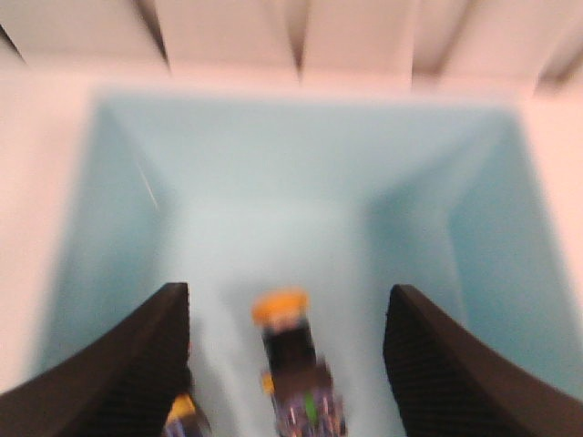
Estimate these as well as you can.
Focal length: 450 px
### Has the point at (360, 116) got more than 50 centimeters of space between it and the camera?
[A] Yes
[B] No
[B] No

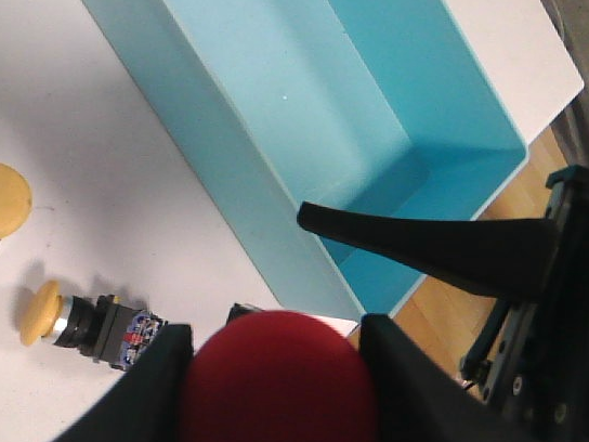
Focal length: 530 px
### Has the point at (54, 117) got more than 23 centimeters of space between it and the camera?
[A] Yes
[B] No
[A] Yes

